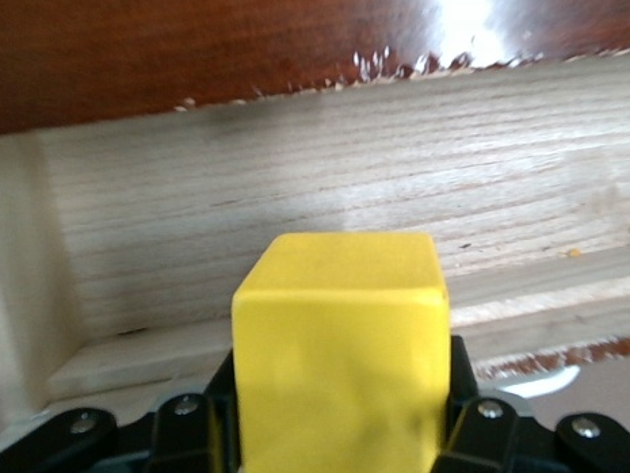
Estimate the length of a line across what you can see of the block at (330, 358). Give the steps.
Physical size ≈ 5.3 cm
Endpoints: (233, 358), (450, 358)
Apparent size = 450 - 233 = 217 px
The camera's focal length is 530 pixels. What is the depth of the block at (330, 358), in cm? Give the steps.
Distance from the camera = focal length × physical size / apparent size = 530 × 5.3 / 217 = 12.9 cm
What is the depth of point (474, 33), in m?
0.170
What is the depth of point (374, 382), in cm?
12.7
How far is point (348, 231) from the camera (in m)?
0.263
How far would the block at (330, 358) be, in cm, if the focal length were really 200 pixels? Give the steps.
Distance from the camera = focal length × physical size / apparent size = 200 × 5.3 / 217 = 4.9 cm
